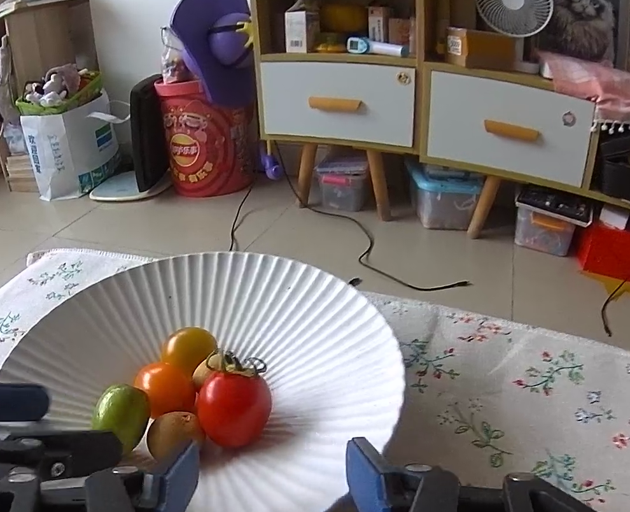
1. Compared with the floral tablecloth at [594, 415], is the spot at [376, 411] closer to the camera?
yes
2. Where along the depth axis is the spot at [591, 183], counting from the camera? Roughly is fine. Spell it out.
ninety centimetres
3. What distance separates the spot at [443, 141] from the camera? Roughly is fine. Spell it out.
ninety-eight centimetres
4. Which object lies further away from the lens, the spot at [519, 64] or the spot at [202, 199]?
the spot at [202, 199]
5. Compare the spot at [144, 190] with the spot at [574, 493]: which one is closer to the camera?
the spot at [574, 493]
6. How distant is the spot at [519, 64] from the floral tablecloth at [594, 415]? Roughly is fine. Spell it out.
ninety-two centimetres
